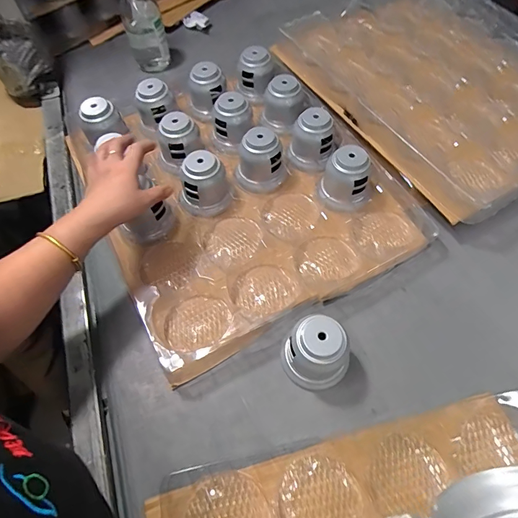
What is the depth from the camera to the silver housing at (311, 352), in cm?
45.7
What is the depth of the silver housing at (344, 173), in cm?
58.4
